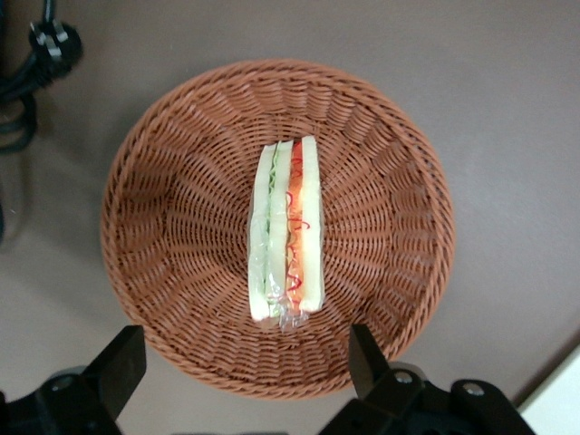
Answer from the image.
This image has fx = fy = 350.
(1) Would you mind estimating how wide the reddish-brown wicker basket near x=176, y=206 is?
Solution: 29.4 centimeters
